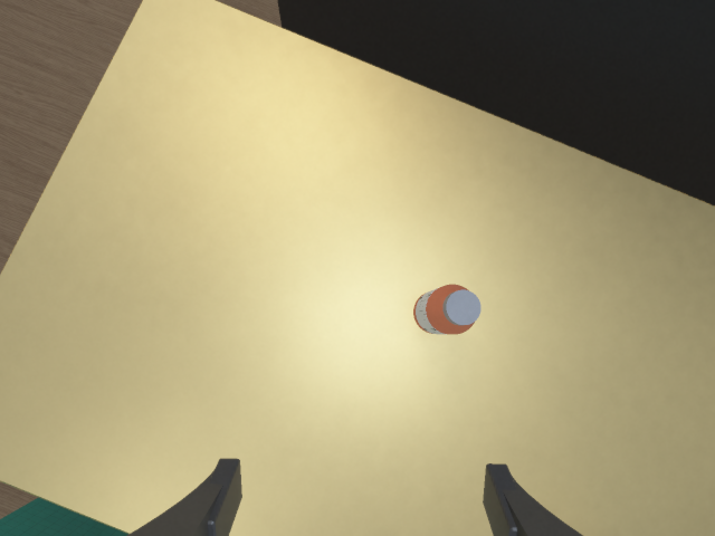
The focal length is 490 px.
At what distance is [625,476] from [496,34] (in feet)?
2.292

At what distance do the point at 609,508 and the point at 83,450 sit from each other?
54.8 cm

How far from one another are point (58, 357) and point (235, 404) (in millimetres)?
188

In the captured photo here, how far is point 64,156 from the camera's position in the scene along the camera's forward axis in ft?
1.752

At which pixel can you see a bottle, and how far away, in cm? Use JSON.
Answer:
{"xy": [447, 310], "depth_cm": 41.5}

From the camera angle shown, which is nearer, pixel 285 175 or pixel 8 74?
pixel 285 175

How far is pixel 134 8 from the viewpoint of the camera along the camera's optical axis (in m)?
1.363

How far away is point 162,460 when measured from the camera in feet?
1.641

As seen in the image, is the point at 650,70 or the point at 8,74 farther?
the point at 8,74

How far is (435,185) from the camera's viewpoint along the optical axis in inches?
21.73

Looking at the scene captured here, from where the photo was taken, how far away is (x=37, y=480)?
19.35 inches

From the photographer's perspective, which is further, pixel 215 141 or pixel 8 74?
pixel 8 74

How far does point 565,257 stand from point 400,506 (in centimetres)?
32.3

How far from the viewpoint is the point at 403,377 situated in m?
0.523

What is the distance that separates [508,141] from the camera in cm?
56.3

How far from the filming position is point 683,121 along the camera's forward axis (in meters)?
0.861

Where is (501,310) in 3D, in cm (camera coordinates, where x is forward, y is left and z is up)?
(53.8, -15.8, -4.7)

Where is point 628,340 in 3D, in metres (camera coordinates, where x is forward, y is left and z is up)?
(0.541, -0.300, -0.080)
